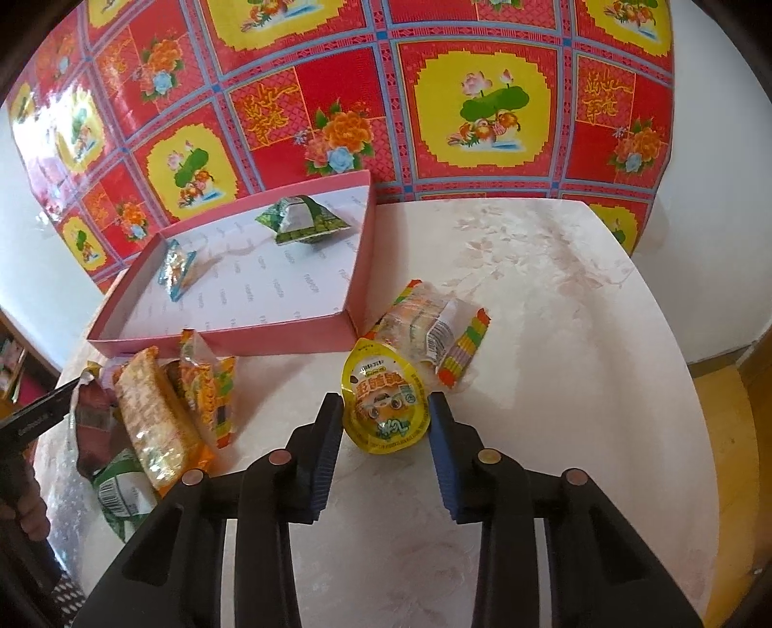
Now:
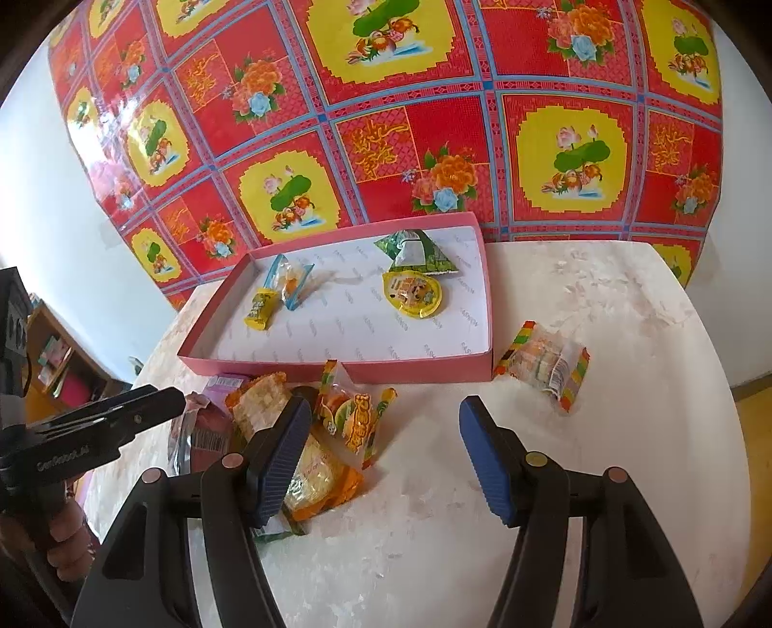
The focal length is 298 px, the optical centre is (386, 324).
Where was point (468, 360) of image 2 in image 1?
[320, 322]
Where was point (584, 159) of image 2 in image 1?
[496, 106]
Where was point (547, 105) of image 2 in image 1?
[450, 51]
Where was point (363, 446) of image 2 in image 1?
[213, 421]
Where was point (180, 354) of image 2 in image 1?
[89, 338]
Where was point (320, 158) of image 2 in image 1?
[215, 129]
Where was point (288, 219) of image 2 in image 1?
[191, 194]
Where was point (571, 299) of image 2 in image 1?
[473, 255]
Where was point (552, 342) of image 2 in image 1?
[430, 301]
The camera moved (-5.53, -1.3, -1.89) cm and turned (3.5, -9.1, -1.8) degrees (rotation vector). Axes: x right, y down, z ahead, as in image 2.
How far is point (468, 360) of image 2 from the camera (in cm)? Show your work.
Match in image 1: (320, 322)
Lens distortion: small
With the camera's turn undone = (320, 322) rotated by (-3.5, 9.1, 1.8) degrees = (368, 339)
Parallax in x = 368 - 468 = -100 px
Pixels from centre = 368 - 386 = -18 px
Depth = (focal length · move right - pixels from centre · move ahead) / parallax = (298 · (-5.53) - (-18) · (-1.89)) / (-100) = (-1647.94 - 34.02) / (-100) = -1681.96 / (-100) = 16.8 cm
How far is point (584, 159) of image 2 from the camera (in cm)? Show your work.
Match in image 1: (496, 106)
Lens distortion: too large to triangulate
Depth by eye ≈ 19.4 cm
